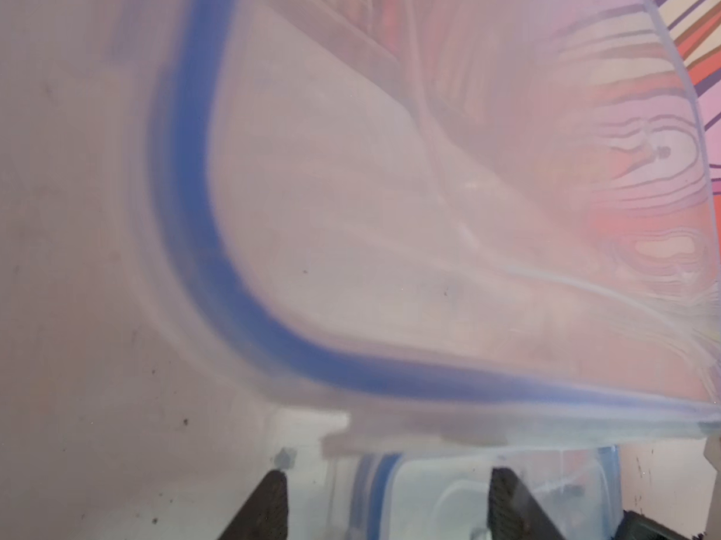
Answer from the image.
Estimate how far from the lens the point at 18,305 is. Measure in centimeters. 9.2 centimeters
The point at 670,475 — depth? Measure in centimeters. 35.1 centimeters
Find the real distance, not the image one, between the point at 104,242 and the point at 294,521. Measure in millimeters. 94 millimeters
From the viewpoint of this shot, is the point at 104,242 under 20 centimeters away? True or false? true
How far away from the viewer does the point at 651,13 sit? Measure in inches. 6.7 inches
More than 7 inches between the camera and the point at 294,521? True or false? false
